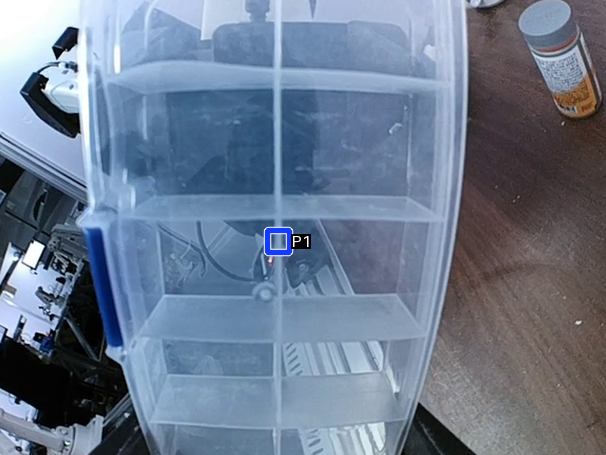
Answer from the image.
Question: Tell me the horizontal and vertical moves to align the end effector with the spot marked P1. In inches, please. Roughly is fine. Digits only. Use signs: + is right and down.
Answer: +0, -2

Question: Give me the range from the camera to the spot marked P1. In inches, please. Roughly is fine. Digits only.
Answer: 3

